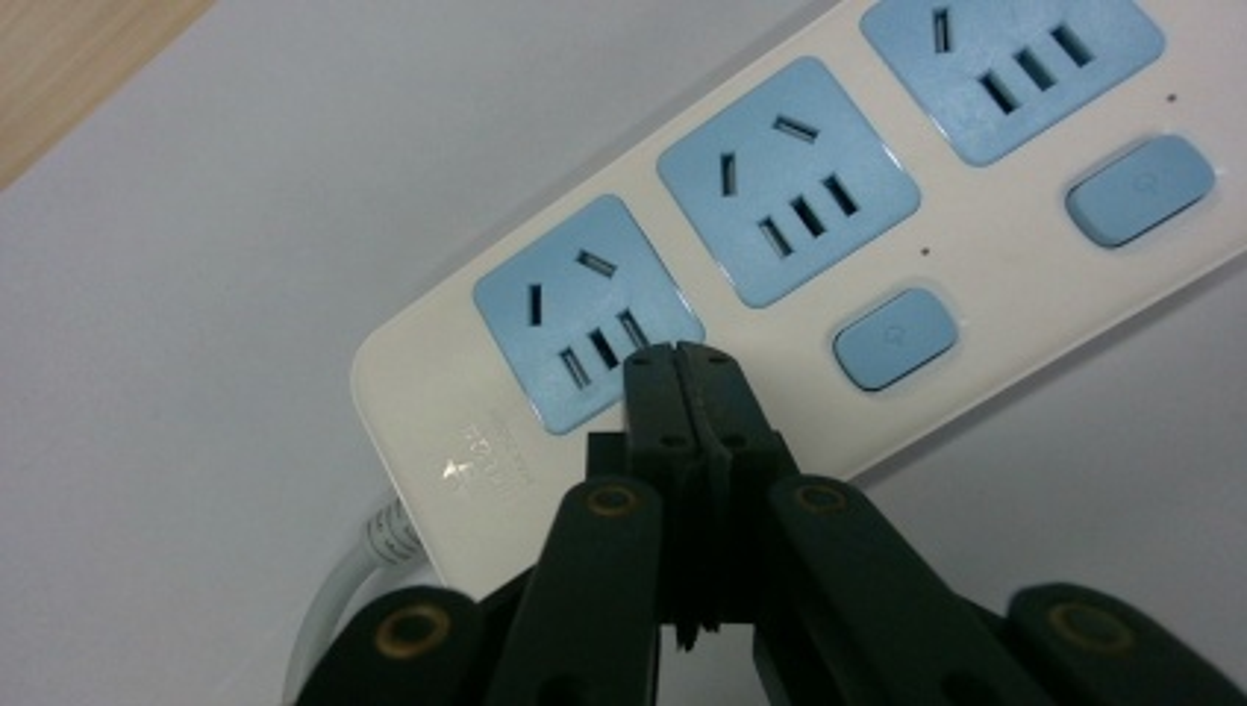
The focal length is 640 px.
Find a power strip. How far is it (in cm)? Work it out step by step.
Location: (951, 183)
Opposite edges: (725, 83), (925, 433)
Span in the image = √((925 - 725)² + (433 - 83)²) = 403 px
Real span ≈ 7.0 cm
Distance = focal length × real span / span in the image = 640 × 7.0 / 403 = 11.1 cm
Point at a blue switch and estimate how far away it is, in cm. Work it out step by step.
Location: (1157, 180)
Opposite edges: (1120, 158), (1160, 223)
Span in the image = √((1160 - 1120)² + (223 - 158)²) = 76 px
Real span ≈ 1.1 cm
Distance = focal length × real span / span in the image = 640 × 1.1 / 76 = 9.3 cm
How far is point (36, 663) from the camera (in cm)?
17.6
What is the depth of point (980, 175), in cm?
10.3
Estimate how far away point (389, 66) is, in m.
0.170
